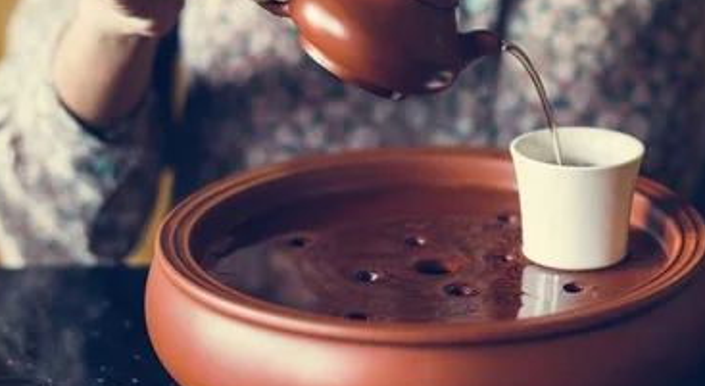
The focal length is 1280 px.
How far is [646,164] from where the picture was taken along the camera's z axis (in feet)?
3.07

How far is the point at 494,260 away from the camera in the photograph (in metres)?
0.63

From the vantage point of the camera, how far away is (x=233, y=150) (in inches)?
36.6

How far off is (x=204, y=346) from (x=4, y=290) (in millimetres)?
268

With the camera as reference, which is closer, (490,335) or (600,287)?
(490,335)

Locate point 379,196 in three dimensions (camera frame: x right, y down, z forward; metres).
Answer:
(0.01, 0.00, 0.71)

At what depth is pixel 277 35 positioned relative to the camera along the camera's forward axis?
2.99ft

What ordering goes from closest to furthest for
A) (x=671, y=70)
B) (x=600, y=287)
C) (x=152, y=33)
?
(x=600, y=287), (x=152, y=33), (x=671, y=70)

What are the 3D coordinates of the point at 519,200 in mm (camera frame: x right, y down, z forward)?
(87, 4, 668)

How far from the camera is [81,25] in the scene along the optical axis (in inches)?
31.7

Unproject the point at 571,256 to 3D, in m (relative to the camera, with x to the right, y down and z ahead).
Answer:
(0.10, 0.03, 0.61)

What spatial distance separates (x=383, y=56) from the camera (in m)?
0.57

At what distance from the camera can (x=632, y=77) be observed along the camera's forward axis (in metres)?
0.92

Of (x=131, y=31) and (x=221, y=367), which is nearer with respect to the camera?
(x=221, y=367)

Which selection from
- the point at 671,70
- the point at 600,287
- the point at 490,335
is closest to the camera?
the point at 490,335

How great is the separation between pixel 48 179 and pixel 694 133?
1.55 ft

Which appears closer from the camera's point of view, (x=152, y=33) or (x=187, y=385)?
(x=187, y=385)

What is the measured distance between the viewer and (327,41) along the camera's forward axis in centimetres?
58

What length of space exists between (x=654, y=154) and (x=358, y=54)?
17.0 inches

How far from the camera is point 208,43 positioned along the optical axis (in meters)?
0.92

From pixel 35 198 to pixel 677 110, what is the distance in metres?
0.47

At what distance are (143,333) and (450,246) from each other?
0.59ft

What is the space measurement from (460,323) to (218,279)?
13 cm
